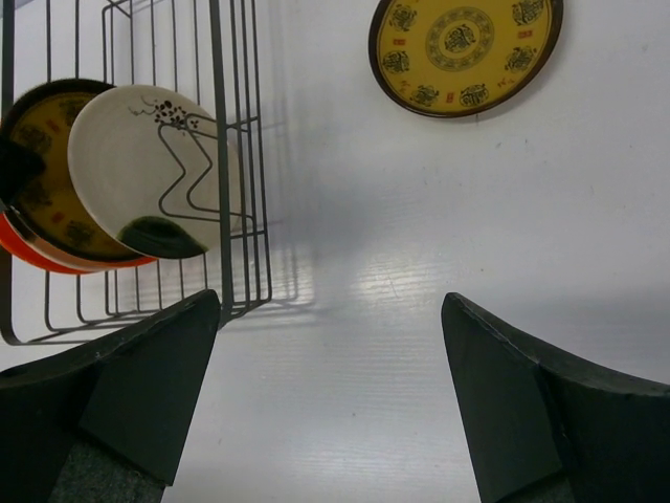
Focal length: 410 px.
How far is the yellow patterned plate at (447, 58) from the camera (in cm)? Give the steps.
Real span ~ 13.9 cm
Edges: (371, 58), (546, 58)
Span in the image = 546 - 371 = 175 px
Depth = focal length * real span / span in the image = 410 * 13.9 / 175 = 32.6 cm
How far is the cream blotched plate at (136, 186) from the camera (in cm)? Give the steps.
Real span ~ 14.2 cm
Edges: (140, 86), (146, 253)
Span in the image = sqrt((146 - 140)**2 + (253 - 86)**2) = 167 px
Depth = focal length * real span / span in the image = 410 * 14.2 / 167 = 34.9 cm
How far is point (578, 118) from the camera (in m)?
0.302
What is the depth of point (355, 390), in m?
0.351
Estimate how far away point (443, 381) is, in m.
0.324
